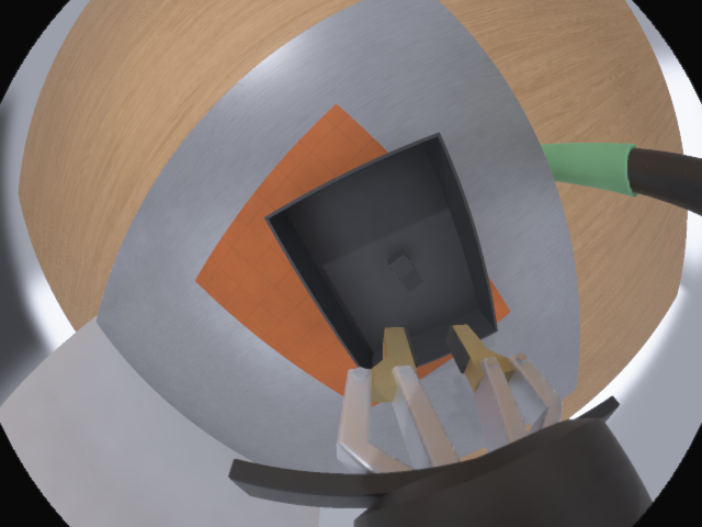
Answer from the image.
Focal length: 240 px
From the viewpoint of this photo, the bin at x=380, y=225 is 24cm away.
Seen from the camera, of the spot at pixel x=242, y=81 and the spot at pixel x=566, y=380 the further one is the spot at pixel x=566, y=380.
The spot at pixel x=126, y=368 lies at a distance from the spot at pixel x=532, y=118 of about 201cm.
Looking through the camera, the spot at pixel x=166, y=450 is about 31cm away.
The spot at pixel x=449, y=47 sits 17cm from the camera.
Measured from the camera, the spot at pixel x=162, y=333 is 32cm away.
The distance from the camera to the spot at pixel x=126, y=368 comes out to 36cm.
